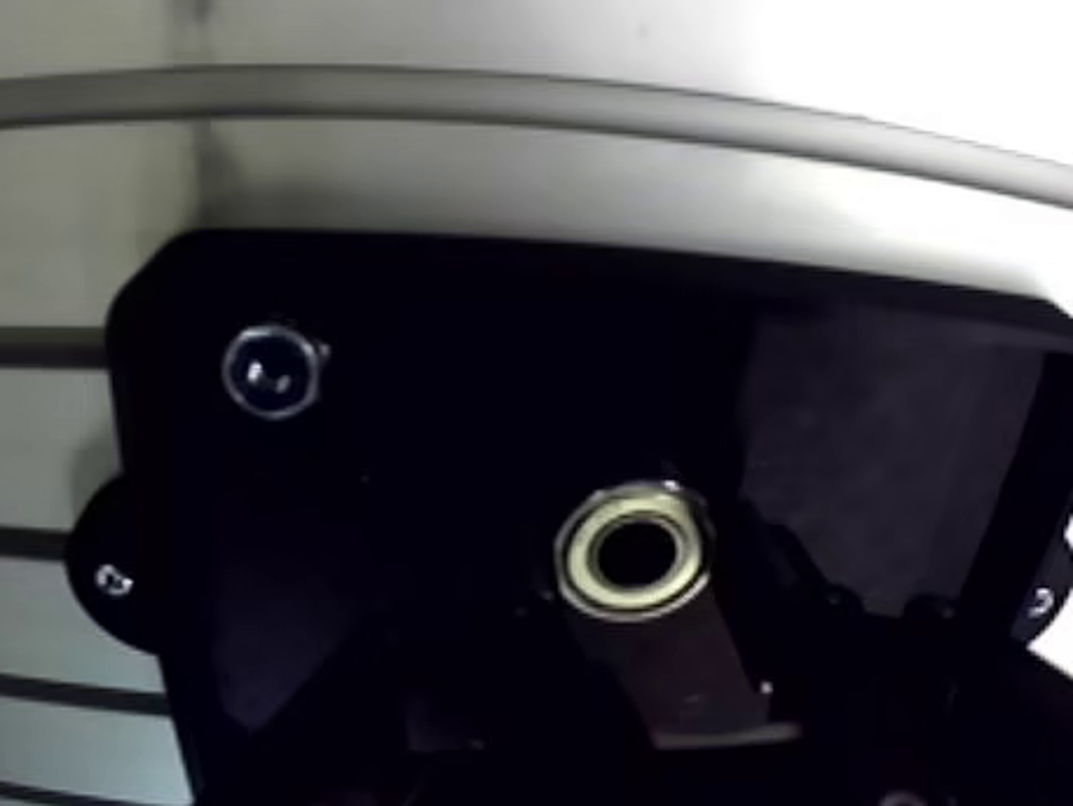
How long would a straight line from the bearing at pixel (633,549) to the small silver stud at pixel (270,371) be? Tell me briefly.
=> About 3.1 inches, straight-line.
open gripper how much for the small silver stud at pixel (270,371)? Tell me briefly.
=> 0.7 inches, roughly.
